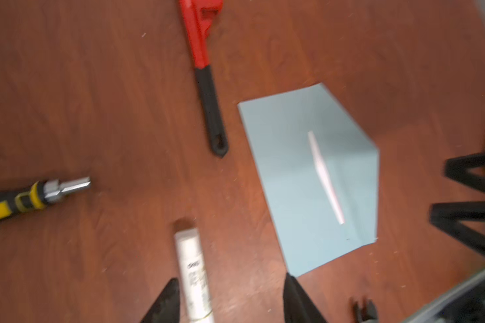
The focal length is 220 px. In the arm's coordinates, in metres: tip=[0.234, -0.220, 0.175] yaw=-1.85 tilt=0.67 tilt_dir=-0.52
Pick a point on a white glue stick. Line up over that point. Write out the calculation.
White glue stick: pixel (187, 238)
Where the gripper would land: (202, 235)
Offset right in the image ~ -0.019 m
Offset up in the image ~ 0.001 m
Image right, in the arm's axes = (cos(yaw), sin(yaw)) = (cos(-1.85), sin(-1.85)) = (-0.276, -0.961)
Image up, in the arm's axes = (-sin(yaw), cos(yaw)) = (0.961, -0.276)
Move = offset right * image right + offset up * image up = -0.019 * (-0.276, -0.961) + 0.001 * (0.961, -0.276) = (0.006, 0.018) m
Target = tip + move = (0.234, -0.220) + (0.006, 0.018) = (0.240, -0.202) m
Length of the move = sqrt(0.006**2 + 0.018**2) = 0.019 m
Already lined up (within 0.02 m)? 0.019 < 0.02, so yes
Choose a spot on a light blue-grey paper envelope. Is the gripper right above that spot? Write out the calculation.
Light blue-grey paper envelope: pixel (279, 117)
Where the gripper would land: (202, 235)
Offset right in the image ~ 0.103 m
Offset up in the image ~ 0.145 m
Image right, in the arm's axes = (cos(yaw), sin(yaw)) = (cos(-1.85), sin(-1.85)) = (-0.276, -0.961)
Image up, in the arm's axes = (-sin(yaw), cos(yaw)) = (0.961, -0.276)
Move = offset right * image right + offset up * image up = 0.103 * (-0.276, -0.961) + 0.145 * (0.961, -0.276) = (0.111, -0.139) m
Target = tip + move = (0.234, -0.220) + (0.111, -0.139) = (0.345, -0.359) m
Length of the move = sqrt(0.111**2 + (-0.139)**2) = 0.178 m
Lined up (within 0.02 m)? 0.178 >= 0.02, so no
